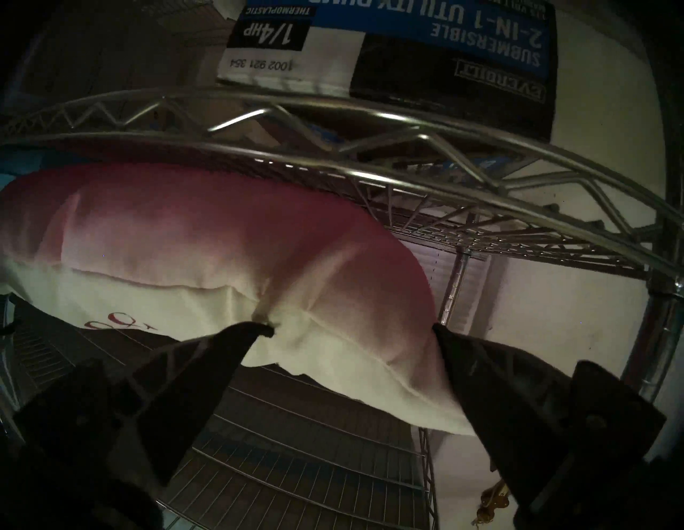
Give me the range from the camera to point (342, 306).
A. 10.0 centimeters
B. 4.6 centimeters
A
is the camera less than 4 centimeters away from point (459, 372)
A. No
B. Yes
A
Give me the depth of point (583, 305).
A. 90.1 centimeters
B. 51.1 centimeters
B
Check whether point (306, 497) lies at a greater depth than point (373, 17).
A. No
B. Yes
B
What's the distance to point (292, 66) from the camera position?
A. 13.5 centimeters
B. 27.6 centimeters
A
Give the depth of point (257, 22) relative to the camera.
A. 13.6 centimeters
B. 6.4 centimeters
A
How far does point (373, 17) sit from point (459, 372)?
A. 18.3 centimeters
B. 39.3 centimeters
A
